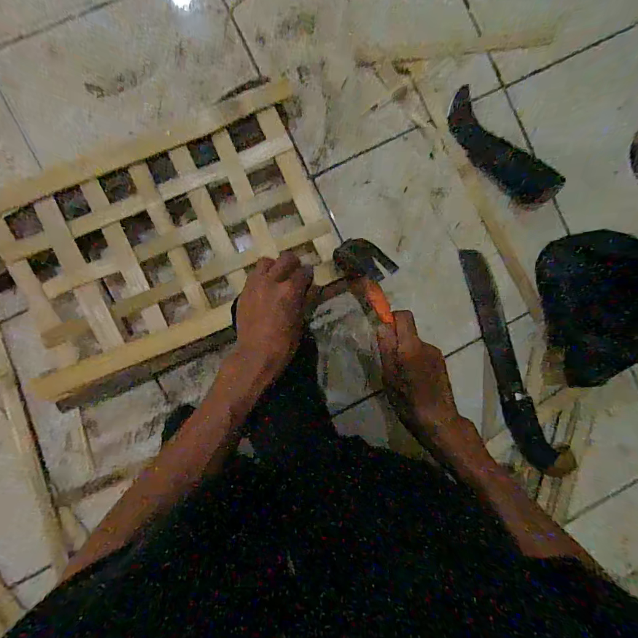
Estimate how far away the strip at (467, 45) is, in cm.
51.4
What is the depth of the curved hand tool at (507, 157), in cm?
51.1
